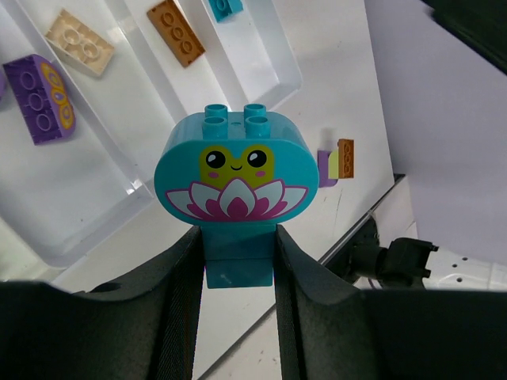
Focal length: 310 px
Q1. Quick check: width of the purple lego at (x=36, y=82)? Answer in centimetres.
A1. 3.6

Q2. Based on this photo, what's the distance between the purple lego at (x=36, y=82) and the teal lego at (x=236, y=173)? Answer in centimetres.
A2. 21.1

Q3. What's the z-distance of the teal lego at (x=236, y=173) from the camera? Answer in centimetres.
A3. 11.3

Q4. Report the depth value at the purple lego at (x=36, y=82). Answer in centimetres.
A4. 23.1

